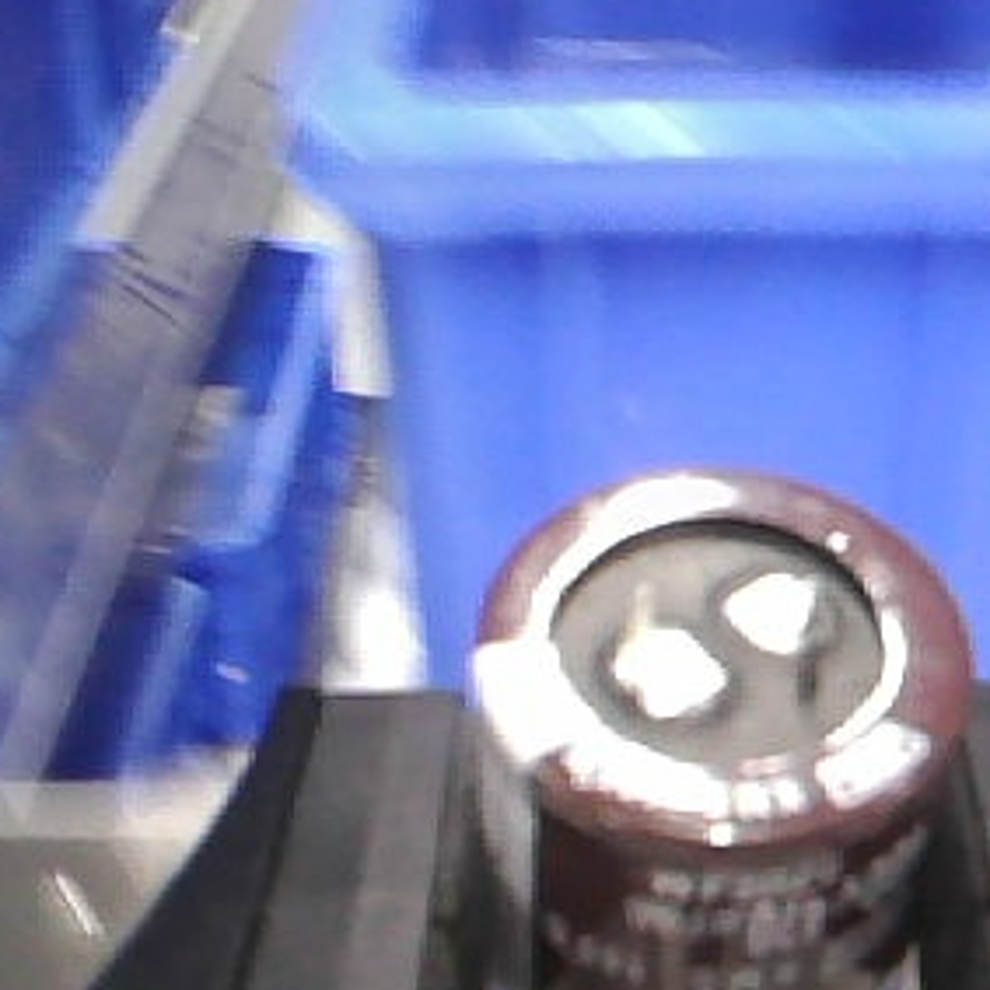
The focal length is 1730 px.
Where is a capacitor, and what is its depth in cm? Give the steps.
Pixel: (722, 669)
Edges: (485, 783), (911, 884)
Span in the image = sqrt((911 - 485)^2 + (884 - 783)^2) = 438 px
Physical span ≈ 2.4 cm
Depth = focal length * physical span / span in the image = 1730 * 2.4 / 438 = 9.5 cm
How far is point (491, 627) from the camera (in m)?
0.100
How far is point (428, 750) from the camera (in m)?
0.101
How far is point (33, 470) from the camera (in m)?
0.473
